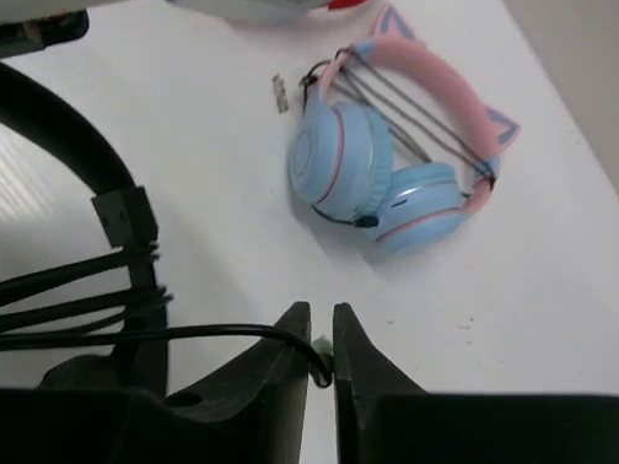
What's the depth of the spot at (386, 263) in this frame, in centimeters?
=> 39.8 cm
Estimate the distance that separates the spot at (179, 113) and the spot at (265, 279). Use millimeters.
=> 131 mm
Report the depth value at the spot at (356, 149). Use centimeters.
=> 31.5 cm
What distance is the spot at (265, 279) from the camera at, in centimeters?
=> 35.2 cm
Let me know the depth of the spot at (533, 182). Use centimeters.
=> 49.2 cm
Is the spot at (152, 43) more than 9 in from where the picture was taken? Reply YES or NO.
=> YES
